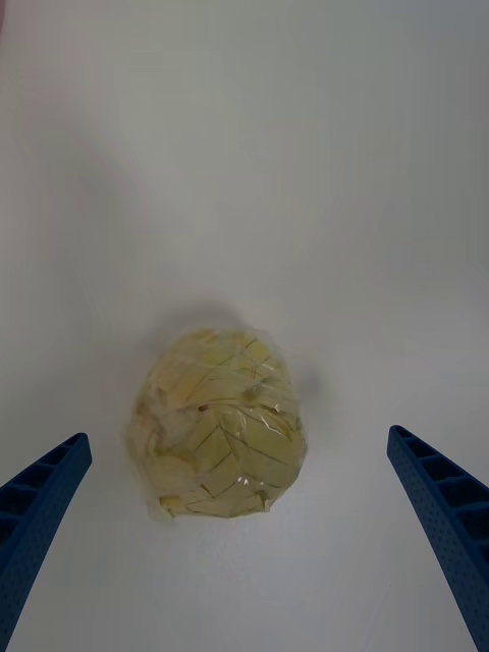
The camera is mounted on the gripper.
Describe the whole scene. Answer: A crumpled, roundish yellowish wad with a shiny, clear-looking covering and dark crease lines sits on a plain, pale surface. Two blue gripper fingers with dark ridged inner sides reach in from the left and right edges. The rest of the surface around the wad looks bare.
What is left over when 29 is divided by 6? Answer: The remainder is 5, since 6 times 4 is 24.
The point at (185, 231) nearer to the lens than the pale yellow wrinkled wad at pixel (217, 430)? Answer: No
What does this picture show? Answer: It shows a crumpled yellowish ball-like object on a plain whitish surface, with a blue gripper finger on either side.
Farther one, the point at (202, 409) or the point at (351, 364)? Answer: The point at (351, 364)
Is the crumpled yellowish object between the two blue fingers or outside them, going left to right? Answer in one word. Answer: Between
